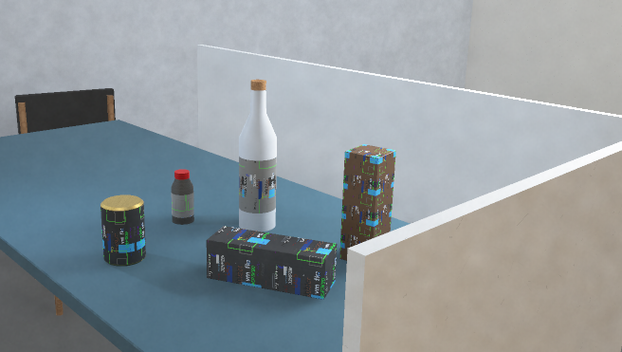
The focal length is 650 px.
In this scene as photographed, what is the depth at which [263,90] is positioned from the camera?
126.4 centimetres

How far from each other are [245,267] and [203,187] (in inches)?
20.62

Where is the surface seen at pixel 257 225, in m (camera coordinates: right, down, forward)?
(-0.108, 0.099, 1.319)

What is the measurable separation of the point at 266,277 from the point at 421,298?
0.493m

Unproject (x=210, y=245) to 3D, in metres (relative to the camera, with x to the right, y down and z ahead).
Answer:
(-0.168, 0.116, 1.100)

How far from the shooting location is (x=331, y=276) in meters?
1.093

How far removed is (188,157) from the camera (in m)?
1.813

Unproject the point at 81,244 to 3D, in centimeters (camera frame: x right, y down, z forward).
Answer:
(-43.6, 12.9, 123.7)

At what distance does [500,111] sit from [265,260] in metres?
0.778

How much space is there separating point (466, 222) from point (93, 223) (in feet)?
2.991

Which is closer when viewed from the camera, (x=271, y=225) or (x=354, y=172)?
(x=354, y=172)

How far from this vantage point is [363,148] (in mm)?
1176

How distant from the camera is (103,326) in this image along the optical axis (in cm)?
98.2

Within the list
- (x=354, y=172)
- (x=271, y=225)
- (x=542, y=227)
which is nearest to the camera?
(x=542, y=227)

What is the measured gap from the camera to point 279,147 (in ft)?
7.124

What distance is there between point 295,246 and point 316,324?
0.149 meters

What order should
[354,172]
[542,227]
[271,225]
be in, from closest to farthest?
[542,227], [354,172], [271,225]

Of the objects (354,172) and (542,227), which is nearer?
(542,227)

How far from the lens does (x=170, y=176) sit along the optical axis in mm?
1646

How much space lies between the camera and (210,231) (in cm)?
131.5

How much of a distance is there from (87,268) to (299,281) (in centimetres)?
37.9

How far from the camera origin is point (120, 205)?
1131mm
